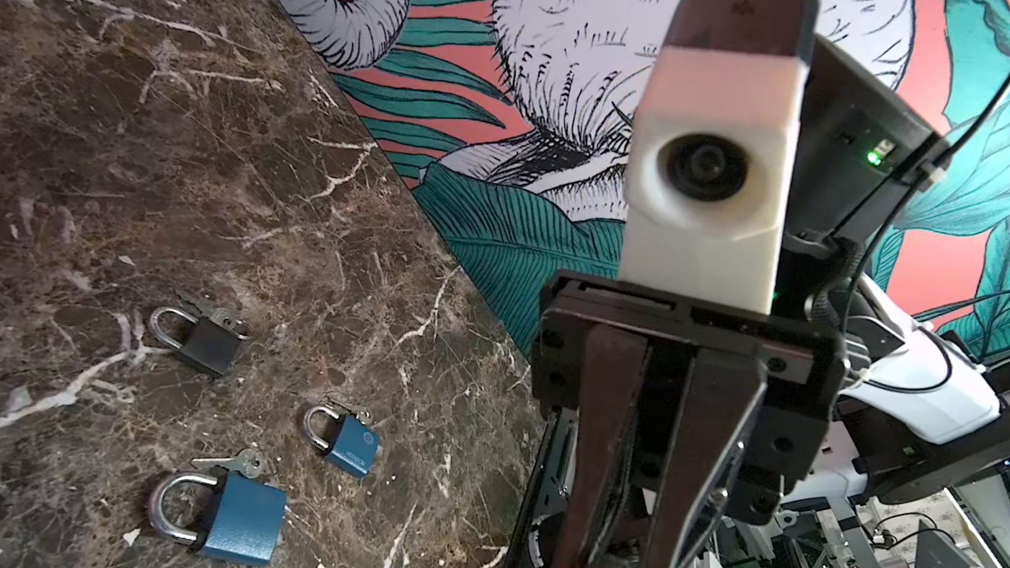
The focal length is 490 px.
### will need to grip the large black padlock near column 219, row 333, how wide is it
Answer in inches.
1.3 inches

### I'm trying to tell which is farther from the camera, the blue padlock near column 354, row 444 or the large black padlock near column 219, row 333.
the blue padlock

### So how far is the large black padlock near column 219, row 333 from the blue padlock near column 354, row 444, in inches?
4.7 inches

